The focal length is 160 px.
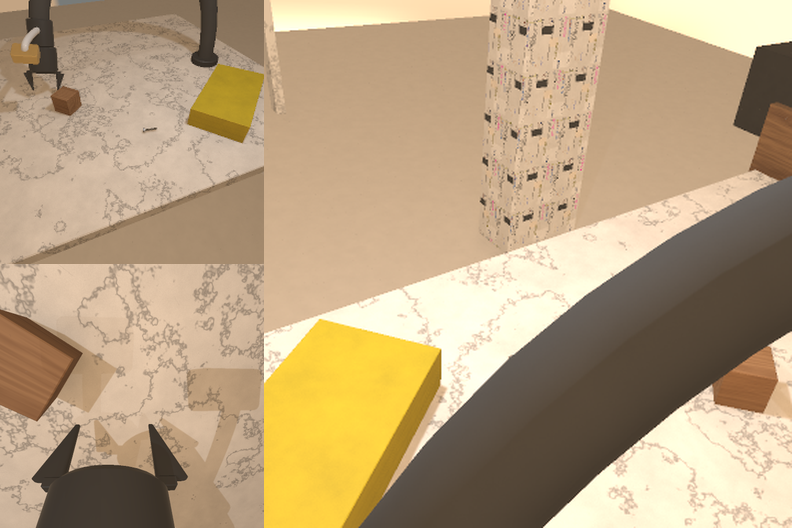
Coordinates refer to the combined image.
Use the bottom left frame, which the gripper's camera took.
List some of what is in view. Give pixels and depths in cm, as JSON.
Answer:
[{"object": "cube", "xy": [16, 363], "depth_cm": 9.3}]

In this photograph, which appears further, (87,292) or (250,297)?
(250,297)

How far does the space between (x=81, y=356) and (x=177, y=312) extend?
0.314 feet

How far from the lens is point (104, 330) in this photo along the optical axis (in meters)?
0.141

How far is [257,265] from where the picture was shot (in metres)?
0.145

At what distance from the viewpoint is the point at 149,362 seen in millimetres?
157

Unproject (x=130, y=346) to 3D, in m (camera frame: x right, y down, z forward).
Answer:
(-0.002, -0.046, 0.149)

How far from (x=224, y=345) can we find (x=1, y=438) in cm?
24.2

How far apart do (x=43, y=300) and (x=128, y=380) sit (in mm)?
95

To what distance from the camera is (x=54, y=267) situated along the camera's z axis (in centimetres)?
12.0

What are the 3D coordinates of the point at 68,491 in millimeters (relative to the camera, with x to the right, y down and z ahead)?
(-29, 43, 71)

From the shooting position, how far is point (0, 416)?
0.489 feet

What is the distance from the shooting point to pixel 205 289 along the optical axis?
14.4 cm

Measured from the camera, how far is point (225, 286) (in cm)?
14.6

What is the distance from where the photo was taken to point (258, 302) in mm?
156

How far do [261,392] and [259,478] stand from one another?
0.141 metres

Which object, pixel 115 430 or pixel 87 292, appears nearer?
pixel 87 292
